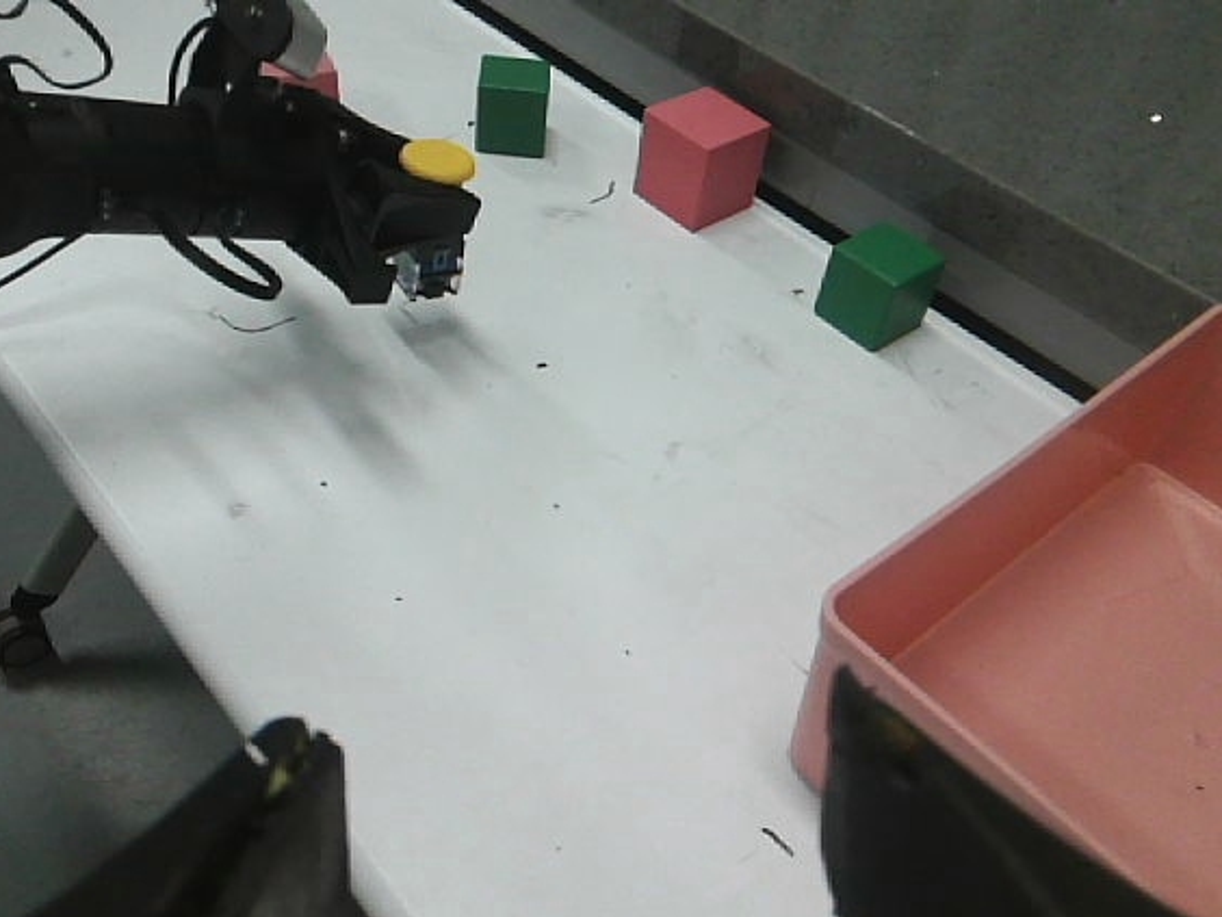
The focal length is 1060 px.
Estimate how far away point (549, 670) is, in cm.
46.9
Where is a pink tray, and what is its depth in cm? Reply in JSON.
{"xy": [1062, 627], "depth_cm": 50.2}
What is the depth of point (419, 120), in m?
0.776
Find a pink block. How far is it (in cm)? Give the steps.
Pixel: (705, 141)
Endpoints: (682, 222), (715, 92)
Apparent size = √((715 - 682)² + (222 - 92)²) = 134 px
True size ≈ 8.8 cm
Distance from the camera = focal length · true size / apparent size = 1060 · 8.8 / 134 = 69.6 cm
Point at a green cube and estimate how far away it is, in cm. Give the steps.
Pixel: (882, 272)
Endpoints: (851, 336), (904, 231)
Apparent size = √((904 - 851)² + (336 - 231)²) = 118 px
True size ≈ 6.7 cm
Distance from the camera = focal length · true size / apparent size = 1060 · 6.7 / 118 = 60.2 cm
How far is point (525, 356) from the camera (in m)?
0.612
